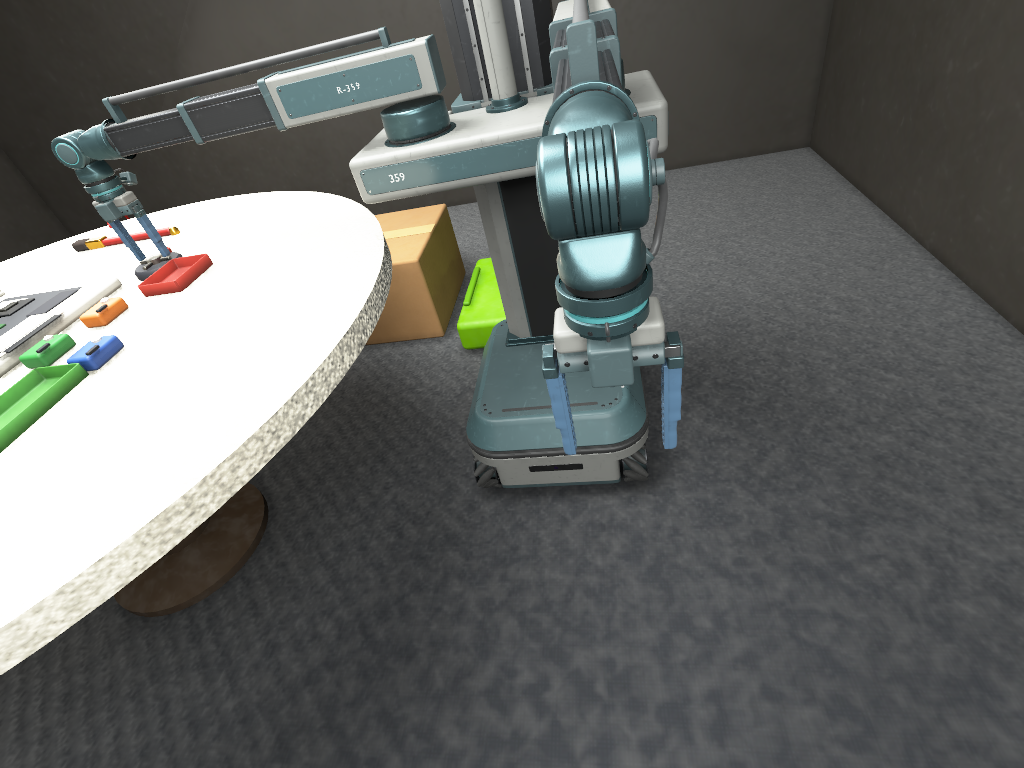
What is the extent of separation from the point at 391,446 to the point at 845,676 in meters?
1.29

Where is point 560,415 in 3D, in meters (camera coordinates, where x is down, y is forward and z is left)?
(0.028, 0.448, -0.043)

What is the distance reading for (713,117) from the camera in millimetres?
2796

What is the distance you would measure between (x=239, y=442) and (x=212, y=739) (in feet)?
2.79

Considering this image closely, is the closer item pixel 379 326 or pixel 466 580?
pixel 466 580

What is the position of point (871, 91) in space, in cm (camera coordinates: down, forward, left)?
(-125.9, 216.6, -154.7)

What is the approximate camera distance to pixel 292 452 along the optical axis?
1.74 meters

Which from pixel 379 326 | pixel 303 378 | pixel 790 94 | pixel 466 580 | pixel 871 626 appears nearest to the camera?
pixel 303 378

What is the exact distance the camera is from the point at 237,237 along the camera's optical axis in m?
1.31

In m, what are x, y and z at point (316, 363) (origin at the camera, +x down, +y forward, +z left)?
(-0.031, 0.767, 0.298)

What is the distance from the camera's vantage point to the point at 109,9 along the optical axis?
273.9 cm

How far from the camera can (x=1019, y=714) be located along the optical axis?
84.9cm

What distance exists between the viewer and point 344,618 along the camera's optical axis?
1.23m

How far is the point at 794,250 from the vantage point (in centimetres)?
206.8

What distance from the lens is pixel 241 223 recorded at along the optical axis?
139.6cm

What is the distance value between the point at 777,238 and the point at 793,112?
1.10 metres

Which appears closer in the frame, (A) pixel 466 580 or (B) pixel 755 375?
(A) pixel 466 580

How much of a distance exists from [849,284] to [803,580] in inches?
48.57

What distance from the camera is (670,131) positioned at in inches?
112.73

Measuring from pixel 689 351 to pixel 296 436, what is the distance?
4.631ft

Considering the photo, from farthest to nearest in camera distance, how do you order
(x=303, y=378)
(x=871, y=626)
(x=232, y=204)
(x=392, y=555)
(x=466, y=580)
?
1. (x=232, y=204)
2. (x=392, y=555)
3. (x=466, y=580)
4. (x=871, y=626)
5. (x=303, y=378)

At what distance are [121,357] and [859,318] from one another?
6.633 ft

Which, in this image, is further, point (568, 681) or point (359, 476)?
point (359, 476)
